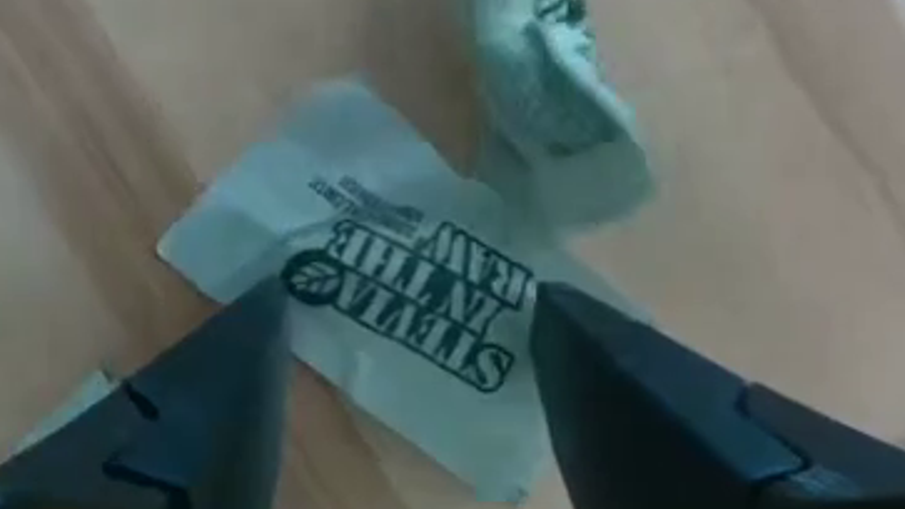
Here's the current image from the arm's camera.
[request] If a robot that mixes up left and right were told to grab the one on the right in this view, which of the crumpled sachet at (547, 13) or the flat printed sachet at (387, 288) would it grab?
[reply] the flat printed sachet
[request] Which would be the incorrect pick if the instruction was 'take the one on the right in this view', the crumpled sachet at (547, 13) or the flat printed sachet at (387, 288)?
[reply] the flat printed sachet
